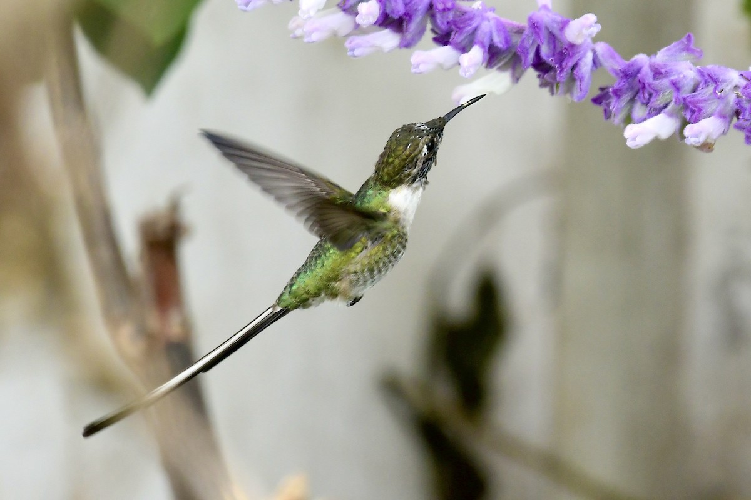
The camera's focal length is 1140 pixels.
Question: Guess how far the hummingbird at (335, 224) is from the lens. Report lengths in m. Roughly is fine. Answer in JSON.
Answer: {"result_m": 0.26}

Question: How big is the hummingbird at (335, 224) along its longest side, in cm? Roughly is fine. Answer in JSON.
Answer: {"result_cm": 13}

